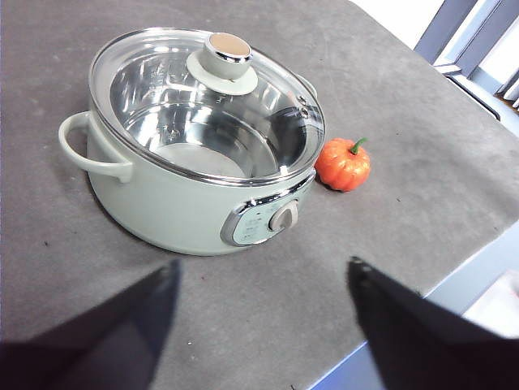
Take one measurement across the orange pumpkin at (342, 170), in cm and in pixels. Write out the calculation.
Actual size ~ 7.8 cm
Edge pixels: (342, 139), (342, 190)
Size in pixels = 190 - 139 = 51 px
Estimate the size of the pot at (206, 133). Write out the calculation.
Actual size ~ 22.8 cm
Edge pixels: (89, 87), (305, 196)
Size in pixels = sqrt((305 - 89)**2 + (196 - 87)**2) = 242 px
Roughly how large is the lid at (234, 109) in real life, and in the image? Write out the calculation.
Actual size ~ 23.6 cm
Edge pixels: (91, 93), (323, 120)
Size in pixels = sqrt((323 - 91)**2 + (120 - 93)**2) = 234 px
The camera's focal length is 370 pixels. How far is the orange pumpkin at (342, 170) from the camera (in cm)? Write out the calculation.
Distance from the camera = focal length * actual size / size in pixels = 370 * 7.8 / 51 = 56.6 cm
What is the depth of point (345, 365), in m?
0.39
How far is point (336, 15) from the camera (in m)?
1.04
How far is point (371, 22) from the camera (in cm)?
109.8
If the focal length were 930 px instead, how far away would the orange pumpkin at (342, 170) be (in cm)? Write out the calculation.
Distance from the camera = focal length * actual size / size in pixels = 930 * 7.8 / 51 = 142.2 cm
